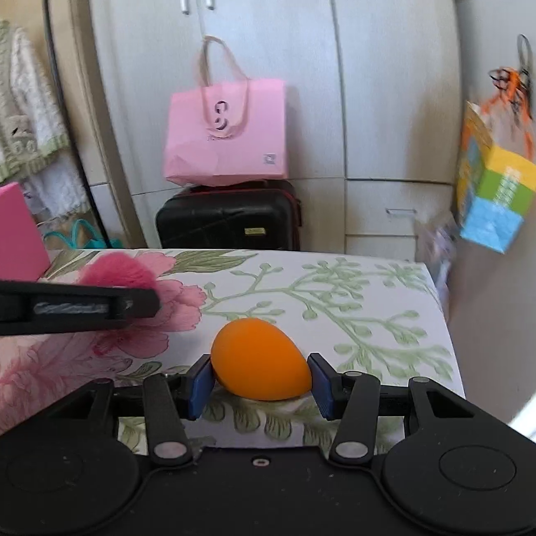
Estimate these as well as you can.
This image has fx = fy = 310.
Question: Is the orange egg-shaped sponge's width under 2 cm? Return a boolean.
Answer: False

Question: How far is the floral cloth near [370, 315] located from the orange egg-shaped sponge near [256, 361]? Report lengths in centimeters.
Answer: Approx. 10.2 cm.

